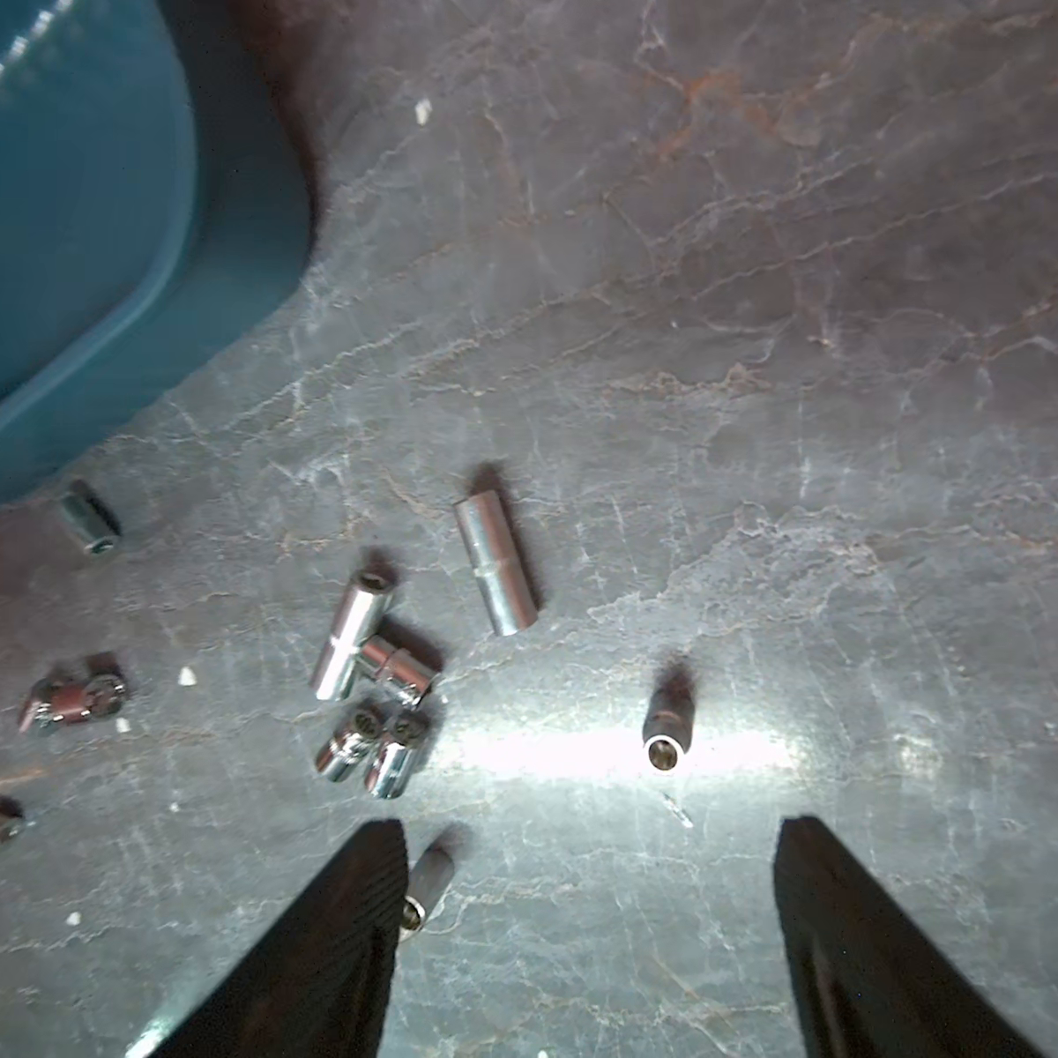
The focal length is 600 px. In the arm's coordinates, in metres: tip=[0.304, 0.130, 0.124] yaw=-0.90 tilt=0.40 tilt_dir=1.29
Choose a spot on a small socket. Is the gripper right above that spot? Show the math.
Small socket: at (429, 885)
Spot straight below the gripper: (666, 621)
Offset right in the picture ≈ -0.091 m
Offset up in the picture ≈ -0.105 m
Picture right, in the arm's axes = (cos(yaw), sin(yaw)) = (cos(-0.90), sin(-0.90)) = (0.622, -0.783)
Picture up, in the arm's axes = (-sin(yaw), cos(yaw)) = (0.783, 0.622)
Move = offset right × picture right + offset up × picture up = -0.091 × (0.622, -0.783) + (-0.105) × (0.783, 0.622) = (-0.139, 0.006) m
Goal = tip + move = (0.304, 0.130) + (-0.139, 0.006) = (0.165, 0.136) m
Length of the move = √((-0.139)² + 0.006²) = 0.139 m
Lined up (within 0.02 m)? 0.139 ≥ 0.02, so no
